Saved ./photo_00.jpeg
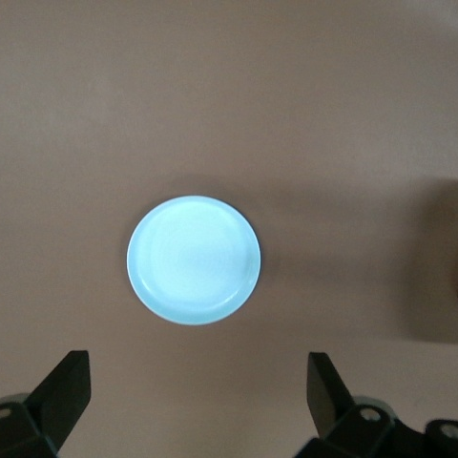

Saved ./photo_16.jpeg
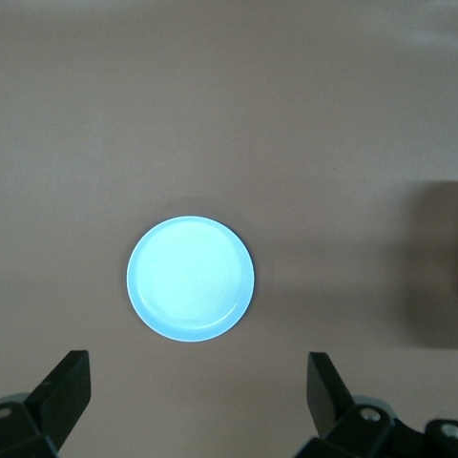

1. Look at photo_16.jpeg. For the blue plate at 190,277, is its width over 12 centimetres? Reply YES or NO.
YES.
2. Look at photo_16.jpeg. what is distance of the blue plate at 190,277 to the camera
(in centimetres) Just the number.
55.1
